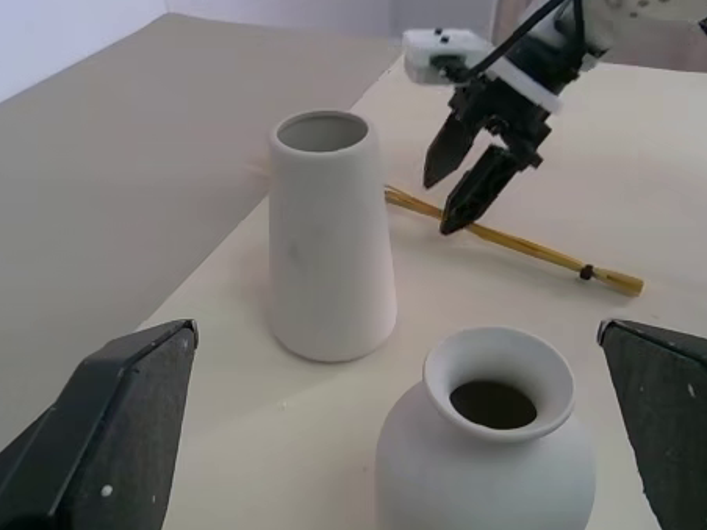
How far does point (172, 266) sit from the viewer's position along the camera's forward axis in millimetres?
459

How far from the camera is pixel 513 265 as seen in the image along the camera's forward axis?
445 mm

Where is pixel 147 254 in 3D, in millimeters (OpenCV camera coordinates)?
(-159, -8, 472)

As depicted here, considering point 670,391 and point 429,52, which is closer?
point 670,391

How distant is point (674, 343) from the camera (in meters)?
0.084

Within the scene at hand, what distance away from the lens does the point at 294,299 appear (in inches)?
13.98

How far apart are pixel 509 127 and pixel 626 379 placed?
347 millimetres

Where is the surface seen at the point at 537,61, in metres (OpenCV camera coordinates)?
(0.117, -0.130, 0.401)

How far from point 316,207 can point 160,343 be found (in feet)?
0.771

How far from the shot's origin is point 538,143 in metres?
0.424

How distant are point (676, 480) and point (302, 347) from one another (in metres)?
0.299

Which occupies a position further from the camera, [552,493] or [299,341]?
[299,341]

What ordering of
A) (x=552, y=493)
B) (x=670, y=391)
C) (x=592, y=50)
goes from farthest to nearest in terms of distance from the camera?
(x=592, y=50)
(x=552, y=493)
(x=670, y=391)

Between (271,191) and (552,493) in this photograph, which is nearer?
(552,493)

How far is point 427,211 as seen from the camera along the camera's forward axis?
490 millimetres

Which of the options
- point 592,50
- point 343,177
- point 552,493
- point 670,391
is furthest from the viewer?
point 592,50

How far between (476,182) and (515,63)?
0.082 metres

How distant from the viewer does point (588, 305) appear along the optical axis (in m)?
0.412

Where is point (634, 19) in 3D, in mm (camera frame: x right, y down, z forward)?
(170, -149, 383)

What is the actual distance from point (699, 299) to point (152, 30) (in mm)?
783

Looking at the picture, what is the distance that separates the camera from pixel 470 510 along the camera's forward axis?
19.3cm

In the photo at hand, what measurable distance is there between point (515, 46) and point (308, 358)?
0.238 metres

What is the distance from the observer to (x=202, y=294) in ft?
1.415
